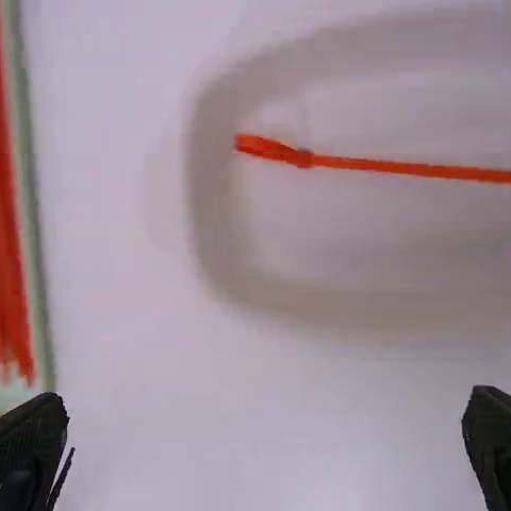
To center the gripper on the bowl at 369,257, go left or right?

Right

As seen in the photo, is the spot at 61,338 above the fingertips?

Yes

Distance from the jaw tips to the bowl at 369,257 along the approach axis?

12.4 cm

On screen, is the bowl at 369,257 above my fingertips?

Yes

